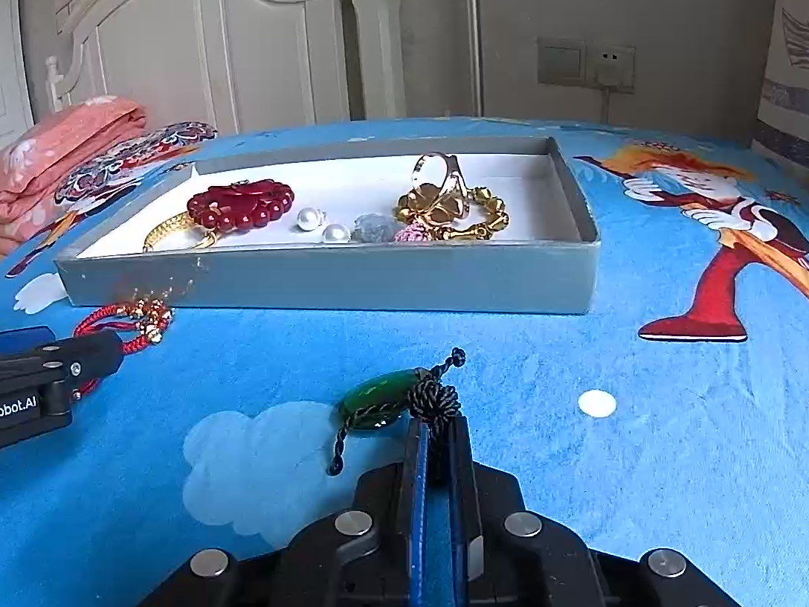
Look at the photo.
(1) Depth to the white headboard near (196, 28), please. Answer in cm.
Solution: roughly 86 centimeters
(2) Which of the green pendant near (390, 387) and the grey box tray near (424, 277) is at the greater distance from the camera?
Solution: the grey box tray
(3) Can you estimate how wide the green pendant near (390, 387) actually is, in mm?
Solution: roughly 15 millimeters
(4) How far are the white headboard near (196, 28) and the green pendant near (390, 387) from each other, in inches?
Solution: roughly 47 inches
